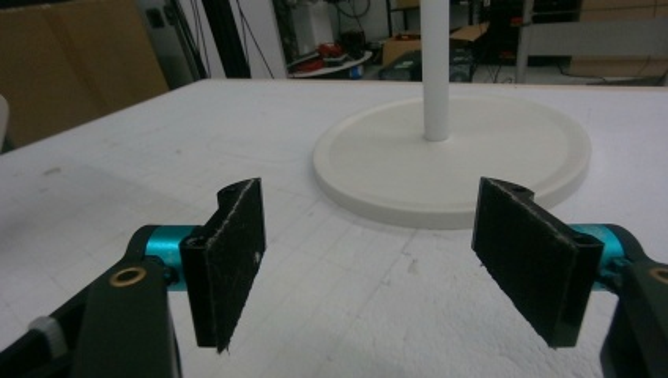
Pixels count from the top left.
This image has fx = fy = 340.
Checking: how far is the point at <104, 19> from my camera right now? Give it in cm. Round it. About 159 centimetres.
Checking: how far is the point at <284, 363> from my camera right now? Give it in cm. Round it. About 15 centimetres.
Checking: how far is the point at <32, 27> from my camera right now? Give it in cm. Round it. About 142 centimetres.
Checking: how far is the point at <416, 350> from my camera right now? Give it in cm. Round it. About 14 centimetres.
Checking: how far is the point at <144, 260> from my camera right now? Give it in cm. Round it. About 7 centimetres.
Checking: how far is the point at <585, 340> from my camera right now? Give it in cm. Round it. About 13 centimetres.
Compute the norm of the vector from the point at <416, 350> to the point at <104, 19>. Give it in cm. Round it. About 202 centimetres.
